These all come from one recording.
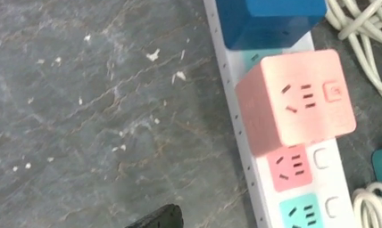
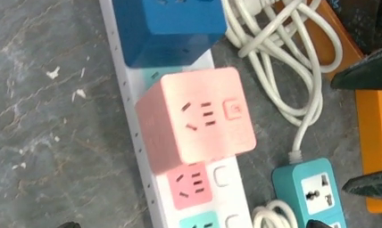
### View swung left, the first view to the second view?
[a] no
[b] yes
[a]

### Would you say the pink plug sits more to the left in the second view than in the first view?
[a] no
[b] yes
[b]

